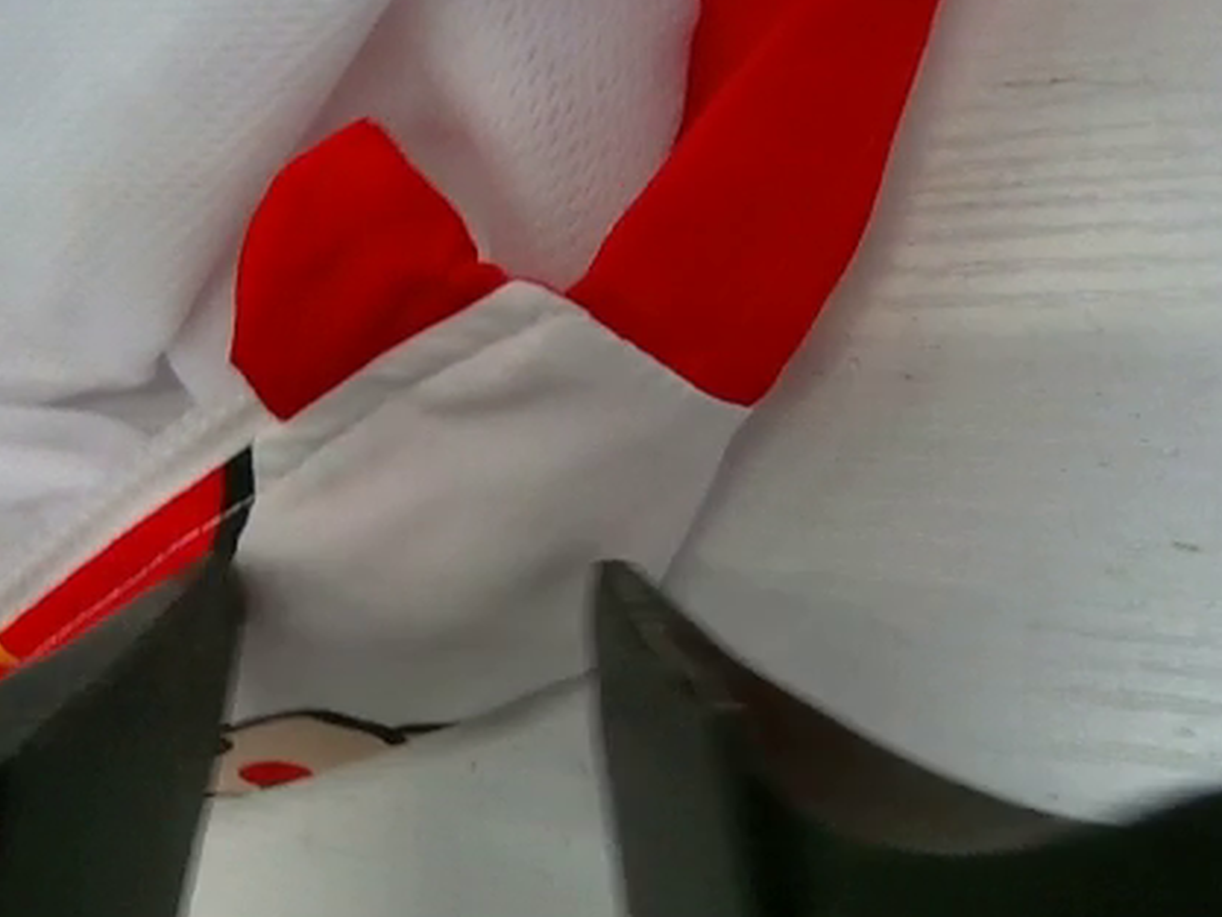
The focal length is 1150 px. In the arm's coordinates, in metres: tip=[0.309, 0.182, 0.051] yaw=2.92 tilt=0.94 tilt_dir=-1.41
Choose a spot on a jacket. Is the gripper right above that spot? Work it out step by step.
Jacket: at (461, 520)
Spot straight below the gripper: (412, 590)
Offset right in the picture ≈ 0.012 m
Offset up in the picture ≈ 0.010 m
Picture right, in the arm's axes = (cos(yaw), sin(yaw)) = (cos(2.92), sin(2.92)) = (-0.976, 0.220)
Picture up, in the arm's axes = (-sin(yaw), cos(yaw)) = (-0.220, -0.976)
Move = offset right × picture right + offset up × picture up = 0.012 × (-0.976, 0.220) + 0.010 × (-0.220, -0.976) = (-0.014, -0.007) m
Target = tip + move = (0.309, 0.182) + (-0.014, -0.007) = (0.295, 0.175) m
Distance to move = √((-0.014)² + (-0.007)²) = 0.016 m
Lined up (within 0.02 m)? 0.016 < 0.02, so yes
